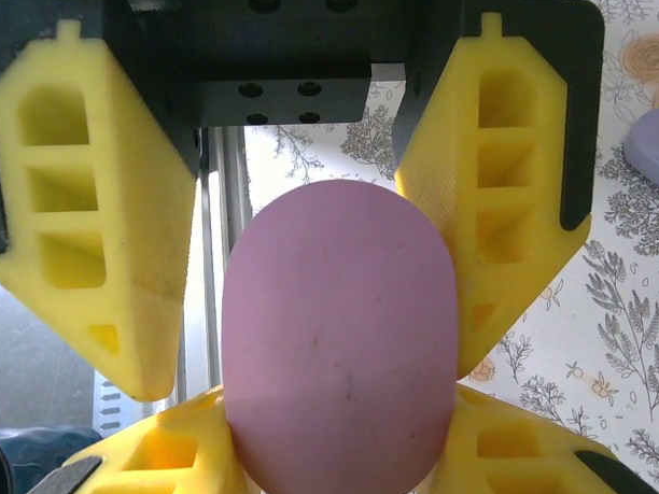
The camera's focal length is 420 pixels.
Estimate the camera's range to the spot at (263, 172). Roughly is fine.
Approximately 36 centimeters.
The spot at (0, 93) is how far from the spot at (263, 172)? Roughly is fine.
Approximately 30 centimeters.
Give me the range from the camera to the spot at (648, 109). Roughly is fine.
Approximately 29 centimeters.
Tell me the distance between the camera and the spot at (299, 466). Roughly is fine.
Approximately 7 centimeters.
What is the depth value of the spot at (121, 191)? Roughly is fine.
Approximately 7 centimeters.
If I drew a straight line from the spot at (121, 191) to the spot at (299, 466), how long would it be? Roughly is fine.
Approximately 5 centimeters.
